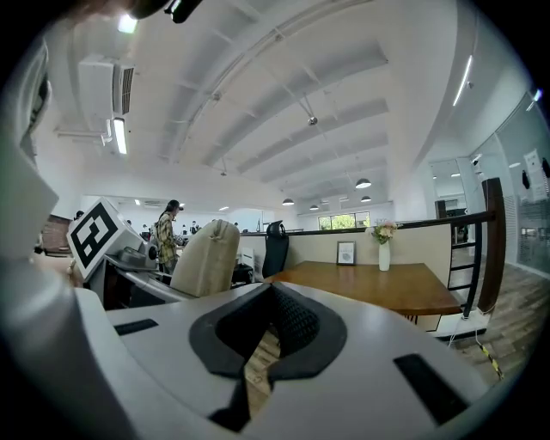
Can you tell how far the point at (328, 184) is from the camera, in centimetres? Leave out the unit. 578.3
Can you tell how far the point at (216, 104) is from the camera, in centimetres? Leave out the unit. 181.1
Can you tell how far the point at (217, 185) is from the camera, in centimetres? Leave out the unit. 445.2
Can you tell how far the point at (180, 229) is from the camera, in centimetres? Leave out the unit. 434.3
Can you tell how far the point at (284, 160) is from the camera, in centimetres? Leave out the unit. 445.3
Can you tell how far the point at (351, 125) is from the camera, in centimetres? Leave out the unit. 276.1
